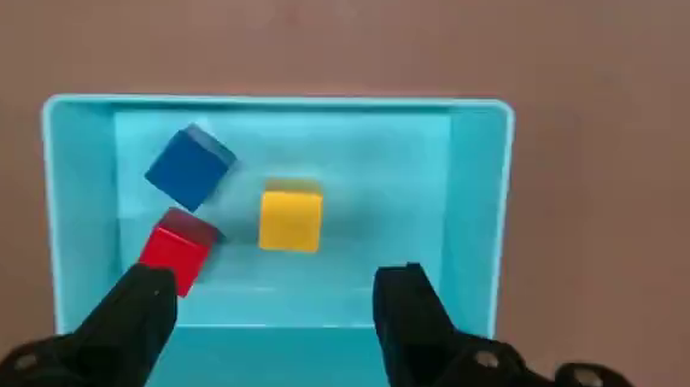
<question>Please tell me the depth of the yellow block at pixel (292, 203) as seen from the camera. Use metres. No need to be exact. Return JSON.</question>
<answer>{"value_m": 0.38}</answer>
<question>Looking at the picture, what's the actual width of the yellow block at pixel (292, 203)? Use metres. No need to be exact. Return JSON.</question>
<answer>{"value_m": 0.05}</answer>
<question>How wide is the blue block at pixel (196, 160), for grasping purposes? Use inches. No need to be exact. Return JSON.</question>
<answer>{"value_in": 2}</answer>
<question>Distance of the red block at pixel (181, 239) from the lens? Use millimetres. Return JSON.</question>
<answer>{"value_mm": 375}</answer>
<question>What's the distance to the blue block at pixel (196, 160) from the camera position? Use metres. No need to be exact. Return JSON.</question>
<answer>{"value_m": 0.37}</answer>
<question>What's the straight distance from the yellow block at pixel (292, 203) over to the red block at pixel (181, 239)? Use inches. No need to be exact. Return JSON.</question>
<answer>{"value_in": 4}</answer>
